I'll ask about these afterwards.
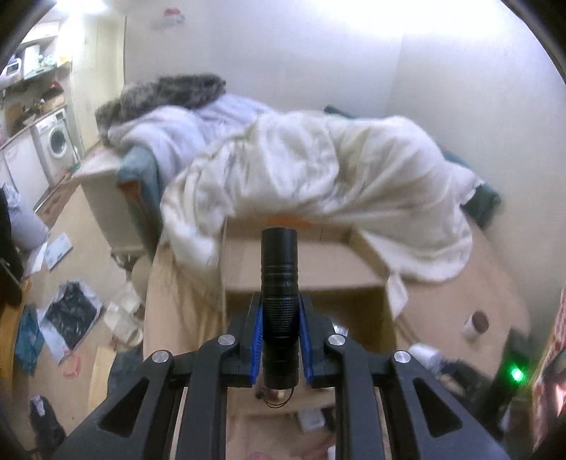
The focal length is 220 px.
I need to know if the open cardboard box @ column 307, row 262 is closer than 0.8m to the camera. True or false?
True
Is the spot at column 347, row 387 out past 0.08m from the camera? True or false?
False
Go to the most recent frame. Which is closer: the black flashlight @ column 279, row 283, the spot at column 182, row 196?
The black flashlight @ column 279, row 283 is nearer the lens.
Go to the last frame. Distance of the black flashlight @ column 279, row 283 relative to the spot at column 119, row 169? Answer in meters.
roughly 0.471m
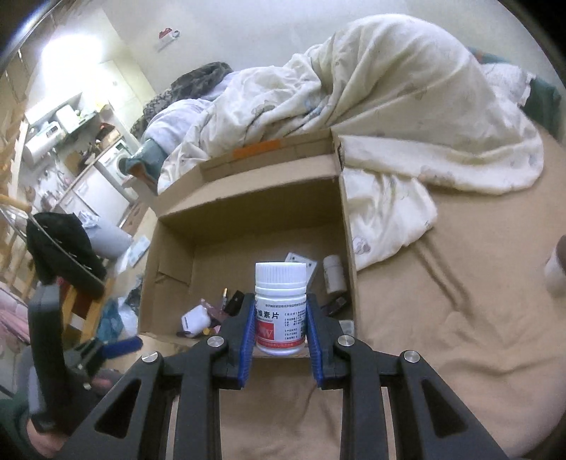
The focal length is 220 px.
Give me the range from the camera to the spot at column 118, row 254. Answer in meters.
Close to 1.665m.
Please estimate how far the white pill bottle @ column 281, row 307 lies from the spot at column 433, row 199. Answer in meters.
Approximately 0.332m.
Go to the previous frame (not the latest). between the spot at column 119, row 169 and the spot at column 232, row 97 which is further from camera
The spot at column 232, row 97 sits farther back.
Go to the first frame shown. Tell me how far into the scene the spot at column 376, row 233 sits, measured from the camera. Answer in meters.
It's about 0.551m away.
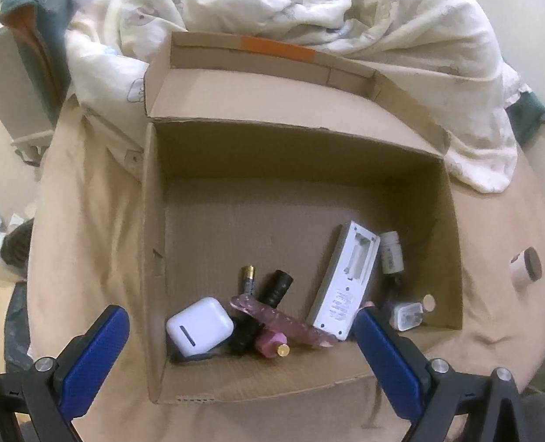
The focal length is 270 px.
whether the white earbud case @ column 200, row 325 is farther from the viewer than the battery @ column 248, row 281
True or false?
False
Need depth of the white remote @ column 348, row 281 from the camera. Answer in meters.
I'd estimate 0.269m.
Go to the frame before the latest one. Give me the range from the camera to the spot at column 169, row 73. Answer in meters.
The spot at column 169, row 73 sits about 1.144m away.
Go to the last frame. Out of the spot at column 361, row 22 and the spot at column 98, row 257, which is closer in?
The spot at column 98, row 257 is nearer the lens.
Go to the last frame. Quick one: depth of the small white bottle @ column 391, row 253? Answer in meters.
Roughly 0.293m.
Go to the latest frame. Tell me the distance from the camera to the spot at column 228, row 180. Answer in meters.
Estimated at 0.274m.
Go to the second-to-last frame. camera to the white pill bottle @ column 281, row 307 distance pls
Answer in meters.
It's 0.103m away.
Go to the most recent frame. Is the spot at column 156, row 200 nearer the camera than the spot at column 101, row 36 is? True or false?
True
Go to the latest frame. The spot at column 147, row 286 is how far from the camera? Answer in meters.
Maybe 0.148m.
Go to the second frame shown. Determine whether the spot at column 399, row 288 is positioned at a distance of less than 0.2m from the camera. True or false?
False
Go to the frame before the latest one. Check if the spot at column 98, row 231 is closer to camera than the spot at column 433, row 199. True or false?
False
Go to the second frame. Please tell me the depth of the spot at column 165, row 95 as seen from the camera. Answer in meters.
The spot at column 165, row 95 sits about 0.819m away.
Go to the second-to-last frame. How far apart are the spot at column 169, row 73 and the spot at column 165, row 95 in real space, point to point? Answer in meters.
~0.719m
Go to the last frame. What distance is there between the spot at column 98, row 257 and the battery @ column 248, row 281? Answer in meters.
Roughly 0.158m in a straight line.
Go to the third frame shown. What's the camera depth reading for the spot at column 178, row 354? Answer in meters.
It's about 0.205m away.
